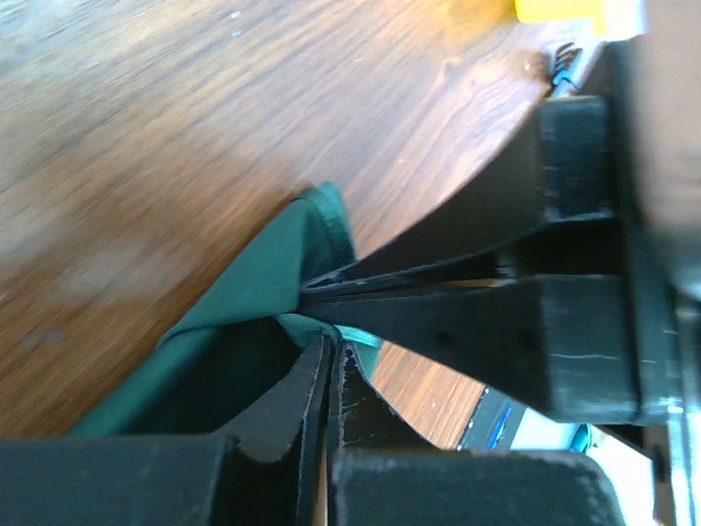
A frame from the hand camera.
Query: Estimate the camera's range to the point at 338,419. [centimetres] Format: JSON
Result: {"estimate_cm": 8.2}
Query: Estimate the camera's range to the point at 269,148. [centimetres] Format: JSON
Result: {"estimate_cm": 16.3}
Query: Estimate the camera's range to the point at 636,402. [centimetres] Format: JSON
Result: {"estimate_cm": 6.6}
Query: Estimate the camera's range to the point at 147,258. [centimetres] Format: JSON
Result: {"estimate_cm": 13.3}
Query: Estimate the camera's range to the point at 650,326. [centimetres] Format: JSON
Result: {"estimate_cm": 6.4}
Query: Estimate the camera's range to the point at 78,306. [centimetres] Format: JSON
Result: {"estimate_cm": 12.0}
